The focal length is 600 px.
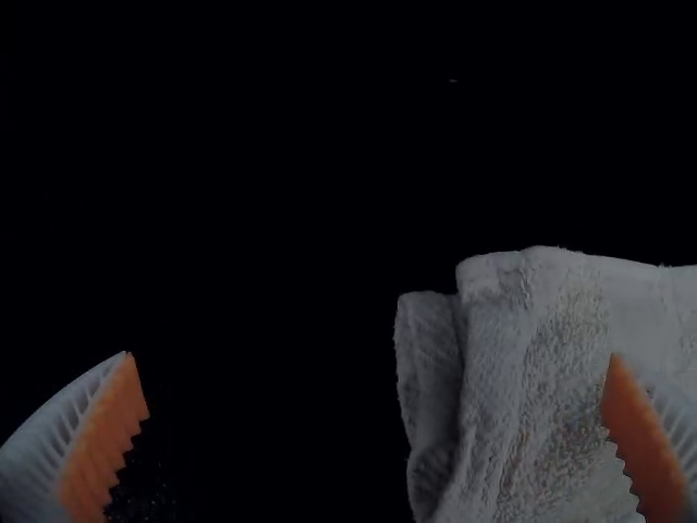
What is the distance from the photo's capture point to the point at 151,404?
0.582ft

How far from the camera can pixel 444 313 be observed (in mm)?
179

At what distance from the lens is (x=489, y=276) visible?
0.573 ft

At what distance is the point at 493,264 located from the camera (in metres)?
0.175
